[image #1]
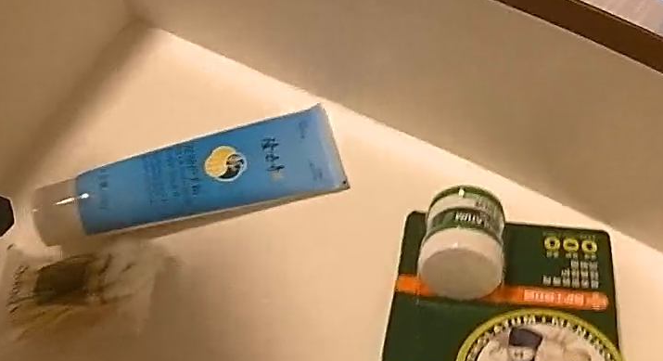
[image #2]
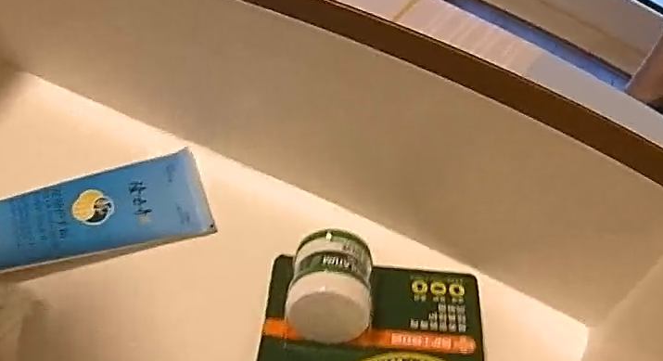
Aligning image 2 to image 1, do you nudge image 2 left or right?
Right
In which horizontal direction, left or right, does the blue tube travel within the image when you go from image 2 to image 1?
Right
